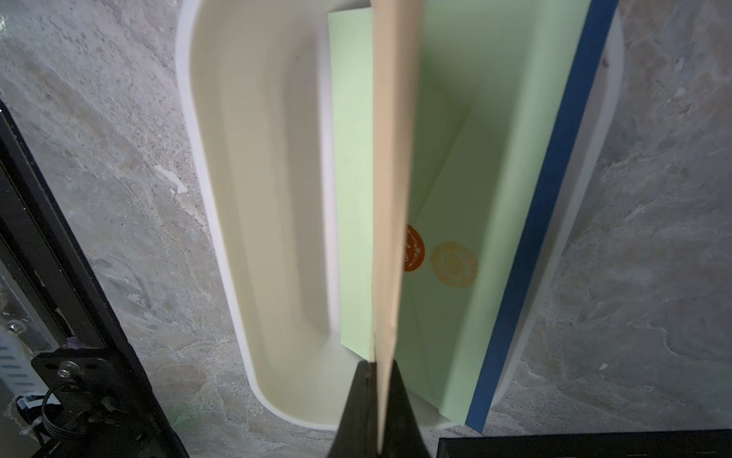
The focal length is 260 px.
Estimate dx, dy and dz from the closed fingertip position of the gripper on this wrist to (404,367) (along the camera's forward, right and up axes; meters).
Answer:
(0.081, 0.021, -0.040)

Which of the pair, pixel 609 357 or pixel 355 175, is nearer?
pixel 355 175

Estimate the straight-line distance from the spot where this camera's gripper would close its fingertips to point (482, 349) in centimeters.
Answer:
8.2

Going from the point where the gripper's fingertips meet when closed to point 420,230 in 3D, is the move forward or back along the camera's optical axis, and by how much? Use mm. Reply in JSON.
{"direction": "forward", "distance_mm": 40}

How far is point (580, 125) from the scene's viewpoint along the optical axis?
95 millimetres

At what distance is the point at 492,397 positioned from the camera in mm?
160

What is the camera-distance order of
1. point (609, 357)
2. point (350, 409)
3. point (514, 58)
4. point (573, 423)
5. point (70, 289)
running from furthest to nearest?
point (573, 423), point (609, 357), point (70, 289), point (514, 58), point (350, 409)

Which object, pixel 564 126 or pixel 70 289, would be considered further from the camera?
pixel 70 289

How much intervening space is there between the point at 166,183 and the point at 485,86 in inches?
7.92

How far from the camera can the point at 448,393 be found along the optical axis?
16.8 cm

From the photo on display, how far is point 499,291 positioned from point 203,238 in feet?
0.669

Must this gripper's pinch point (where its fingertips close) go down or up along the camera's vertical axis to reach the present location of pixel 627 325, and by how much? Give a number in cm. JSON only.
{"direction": "down", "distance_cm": 3.7}

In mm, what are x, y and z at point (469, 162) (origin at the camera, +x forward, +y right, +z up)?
(111, 42, 26)

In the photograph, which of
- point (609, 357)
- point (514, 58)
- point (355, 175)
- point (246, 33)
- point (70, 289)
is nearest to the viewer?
point (514, 58)

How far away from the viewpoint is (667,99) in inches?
6.18

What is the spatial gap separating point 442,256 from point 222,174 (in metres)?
0.110

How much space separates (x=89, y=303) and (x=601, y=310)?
0.452m

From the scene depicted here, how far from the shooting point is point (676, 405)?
296 mm

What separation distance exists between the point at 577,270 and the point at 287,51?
0.258 m

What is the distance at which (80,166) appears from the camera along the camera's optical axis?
0.170 m

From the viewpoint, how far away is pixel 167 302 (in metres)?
0.223

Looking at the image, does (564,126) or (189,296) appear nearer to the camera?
(564,126)

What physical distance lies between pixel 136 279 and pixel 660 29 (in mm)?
388

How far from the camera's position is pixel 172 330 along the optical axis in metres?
0.237

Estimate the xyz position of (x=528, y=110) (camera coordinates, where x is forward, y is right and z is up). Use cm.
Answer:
(9.5, 5.7, 4.0)

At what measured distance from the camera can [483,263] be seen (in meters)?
0.126

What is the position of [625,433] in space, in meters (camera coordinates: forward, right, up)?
(0.310, 0.305, -0.234)
